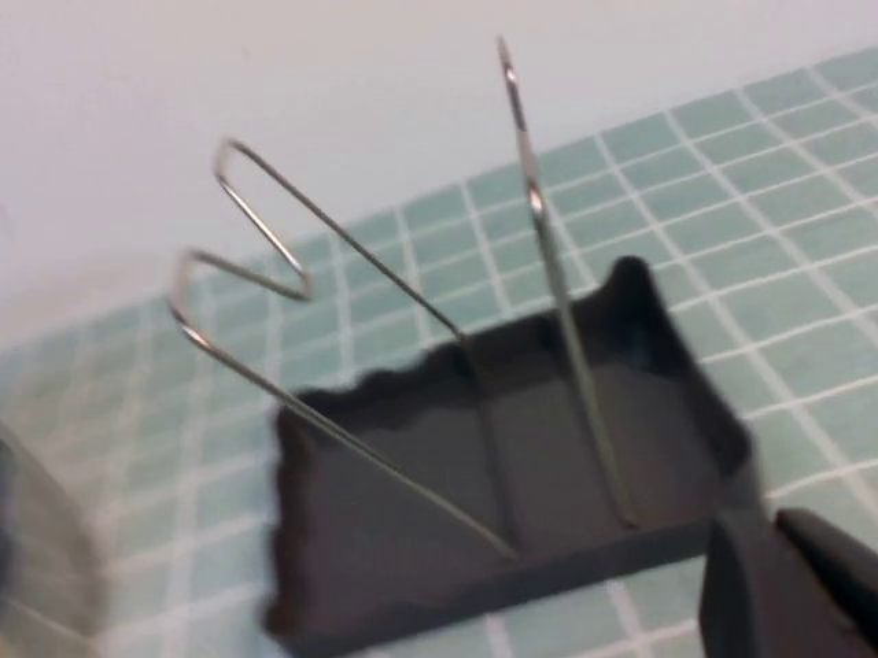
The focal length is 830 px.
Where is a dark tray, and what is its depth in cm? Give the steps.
Position in the image: (376, 568)
Edge pixels: (274, 569), (710, 385)
Apparent span = √((710 - 274)² + (569 - 385)²) = 473 px
True span ≈ 20.6 cm
Distance = focal length × true span / apparent span = 830 × 20.6 / 473 = 36.1 cm
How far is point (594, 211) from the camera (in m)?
0.513
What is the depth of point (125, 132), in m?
0.530
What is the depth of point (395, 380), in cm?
43.4
